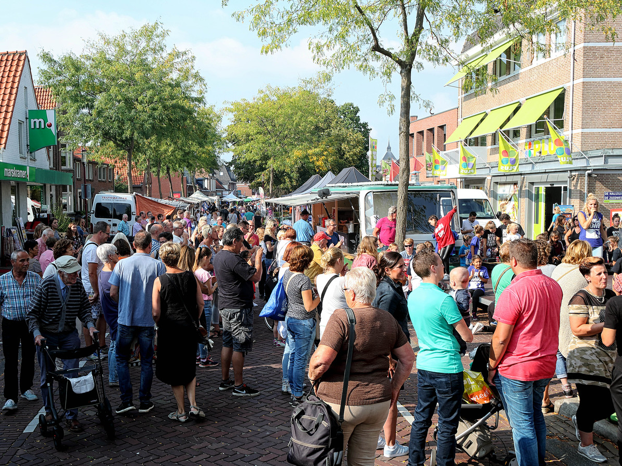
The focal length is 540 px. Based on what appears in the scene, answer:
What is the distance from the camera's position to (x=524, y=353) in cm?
408

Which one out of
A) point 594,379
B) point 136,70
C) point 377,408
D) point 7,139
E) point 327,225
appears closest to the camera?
point 377,408

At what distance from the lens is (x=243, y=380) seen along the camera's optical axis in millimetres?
6985

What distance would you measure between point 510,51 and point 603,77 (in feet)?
25.4

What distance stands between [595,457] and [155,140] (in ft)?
77.6

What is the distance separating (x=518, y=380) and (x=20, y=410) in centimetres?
526

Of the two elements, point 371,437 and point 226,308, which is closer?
point 371,437

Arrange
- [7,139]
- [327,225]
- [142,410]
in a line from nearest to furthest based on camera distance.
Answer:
[142,410]
[327,225]
[7,139]

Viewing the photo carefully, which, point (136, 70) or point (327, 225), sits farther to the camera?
point (136, 70)

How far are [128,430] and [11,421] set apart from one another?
135 centimetres

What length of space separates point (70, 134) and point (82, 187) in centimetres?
1998

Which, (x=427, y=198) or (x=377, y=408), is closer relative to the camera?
(x=377, y=408)

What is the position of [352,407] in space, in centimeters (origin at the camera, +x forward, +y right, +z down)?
(346, 26, 111)

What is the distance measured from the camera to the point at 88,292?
7.53 m

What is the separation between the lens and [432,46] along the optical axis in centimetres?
1241

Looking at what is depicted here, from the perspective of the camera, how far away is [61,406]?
5.03 m

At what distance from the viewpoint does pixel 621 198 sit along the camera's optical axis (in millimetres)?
20590

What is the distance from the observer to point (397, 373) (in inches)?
156

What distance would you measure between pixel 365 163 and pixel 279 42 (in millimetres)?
48722

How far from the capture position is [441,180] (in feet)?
124

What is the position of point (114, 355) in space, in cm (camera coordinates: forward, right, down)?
(657, -239, 150)

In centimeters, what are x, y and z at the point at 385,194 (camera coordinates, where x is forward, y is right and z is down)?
(1397, 192, -99)

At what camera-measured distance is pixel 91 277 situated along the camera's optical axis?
23.6ft
